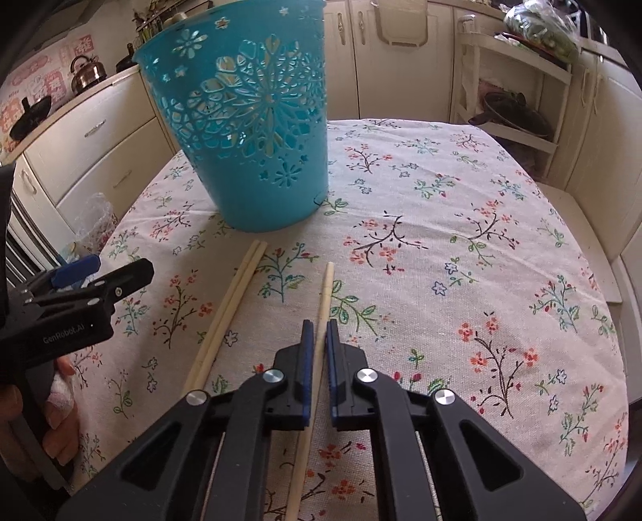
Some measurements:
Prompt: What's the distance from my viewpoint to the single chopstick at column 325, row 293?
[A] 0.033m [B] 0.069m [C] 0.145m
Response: C

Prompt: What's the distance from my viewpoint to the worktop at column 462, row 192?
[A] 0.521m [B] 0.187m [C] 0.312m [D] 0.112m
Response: B

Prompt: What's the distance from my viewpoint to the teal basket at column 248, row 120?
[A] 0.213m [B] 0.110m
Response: B

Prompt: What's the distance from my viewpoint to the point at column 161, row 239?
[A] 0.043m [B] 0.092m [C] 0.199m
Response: C

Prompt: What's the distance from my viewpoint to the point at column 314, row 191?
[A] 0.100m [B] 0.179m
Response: B

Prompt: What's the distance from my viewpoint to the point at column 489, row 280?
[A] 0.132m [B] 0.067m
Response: A

